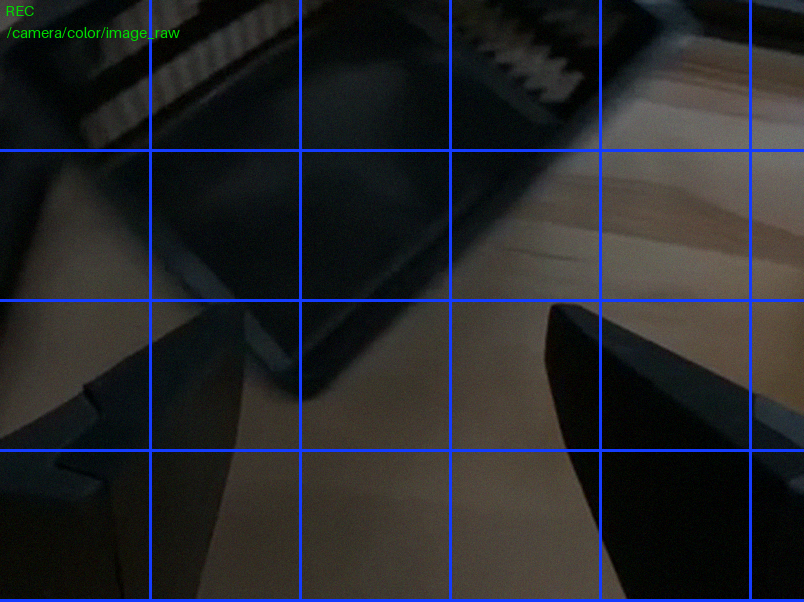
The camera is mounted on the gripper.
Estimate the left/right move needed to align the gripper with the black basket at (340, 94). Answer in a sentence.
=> The side-to-side move that centers the gripper on the black basket at (340, 94) is 12 mm to the left.
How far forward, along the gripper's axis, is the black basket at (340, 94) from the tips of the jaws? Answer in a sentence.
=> Only counting the approach direction, the black basket at (340, 94) is forward of the fingertip plane by 147 mm.
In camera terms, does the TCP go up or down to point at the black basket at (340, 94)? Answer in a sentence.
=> In this camera frame, the fingers aim at the black basket at (340, 94) once they move up.
